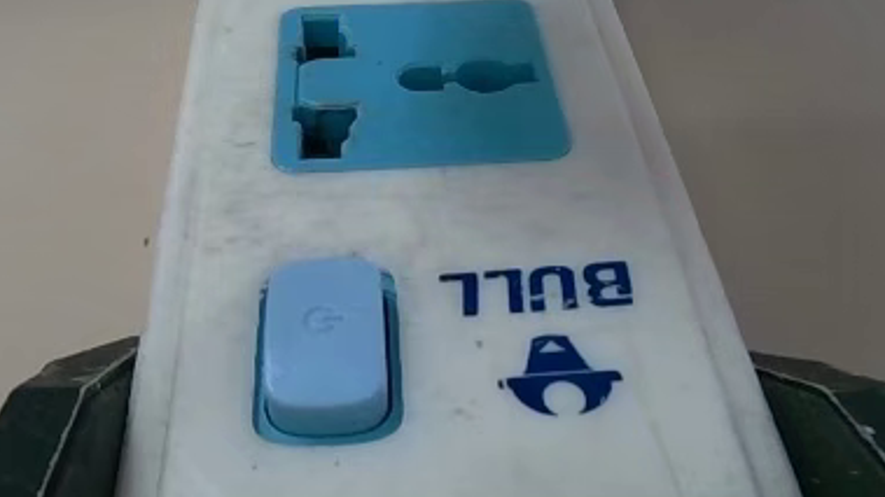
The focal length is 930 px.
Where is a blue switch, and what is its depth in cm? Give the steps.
Pixel: (321, 360)
Opposite edges: (260, 347), (388, 347)
Apparent size = 388 - 260 = 128 px
Real size: about 1.1 cm
Distance from the camera = focal length * real size / apparent size = 930 * 1.1 / 128 = 8.0 cm
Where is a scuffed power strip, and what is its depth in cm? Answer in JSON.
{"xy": [451, 430], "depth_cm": 7.5}
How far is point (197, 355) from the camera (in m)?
0.081
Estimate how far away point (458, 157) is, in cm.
9.6
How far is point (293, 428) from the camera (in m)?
0.075
